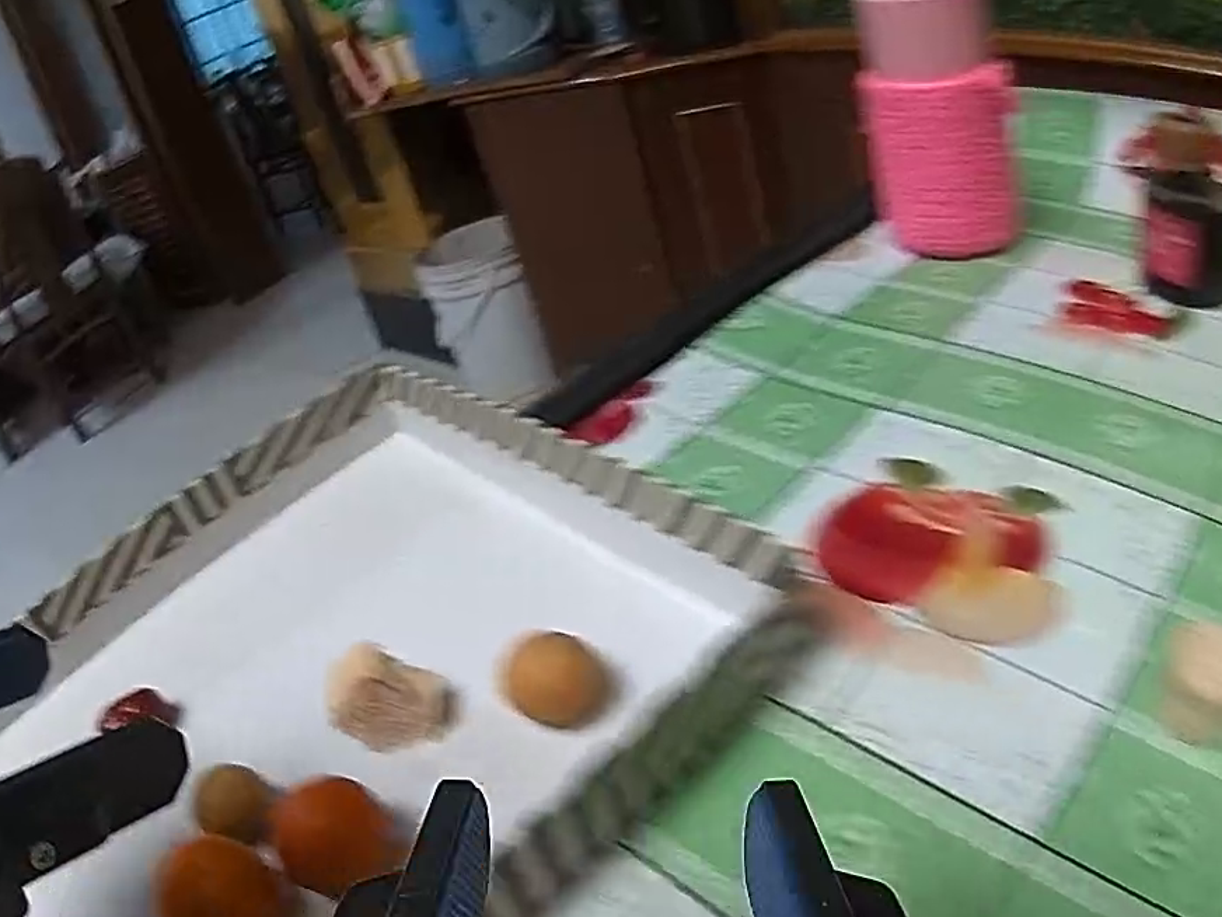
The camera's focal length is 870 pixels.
### 6 centimetres wide hole, the brown round fruit at <552, 679> pass or not
(Y/N)
Y

### What's the depth of the brown round fruit at <552, 679> in this frame? Roughly is fine. Write numbers in words.
Twenty-three centimetres

